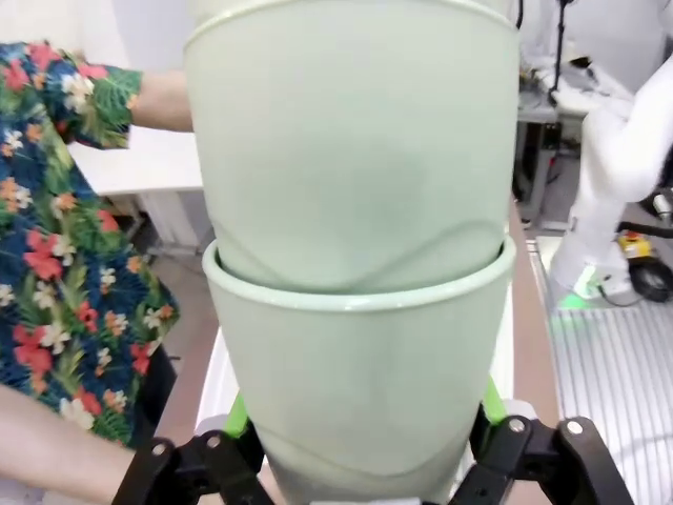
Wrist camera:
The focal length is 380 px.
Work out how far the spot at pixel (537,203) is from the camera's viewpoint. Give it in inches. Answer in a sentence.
From the lens, the spot at pixel (537,203) is about 79.1 inches away.

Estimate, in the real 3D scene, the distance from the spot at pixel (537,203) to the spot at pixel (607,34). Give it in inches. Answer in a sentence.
The Euclidean distance from the spot at pixel (537,203) to the spot at pixel (607,34) measures 84.9 inches.

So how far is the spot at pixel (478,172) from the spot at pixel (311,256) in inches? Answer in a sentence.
The vector from the spot at pixel (478,172) to the spot at pixel (311,256) has a length of 1.4 inches.

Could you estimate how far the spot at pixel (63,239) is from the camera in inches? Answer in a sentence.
The depth of the spot at pixel (63,239) is 18.0 inches.

